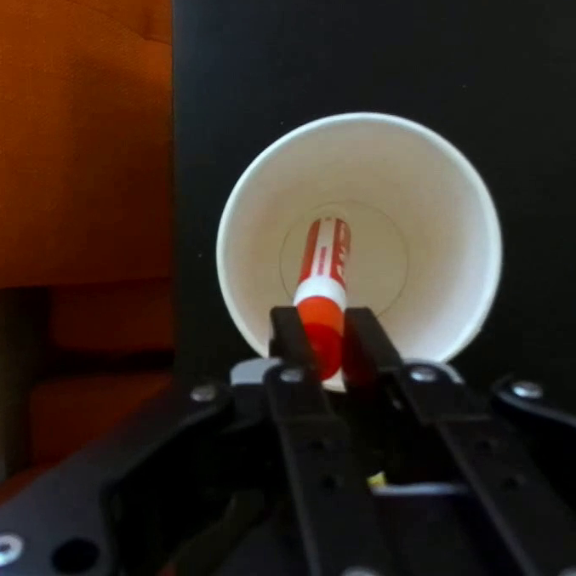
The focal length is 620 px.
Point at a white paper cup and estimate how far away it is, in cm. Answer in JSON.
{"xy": [362, 164], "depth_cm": 22.6}
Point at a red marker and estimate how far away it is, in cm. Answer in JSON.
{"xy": [321, 310], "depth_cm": 17.5}
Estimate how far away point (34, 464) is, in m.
0.640
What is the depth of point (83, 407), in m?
0.624
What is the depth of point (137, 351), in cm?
62.9
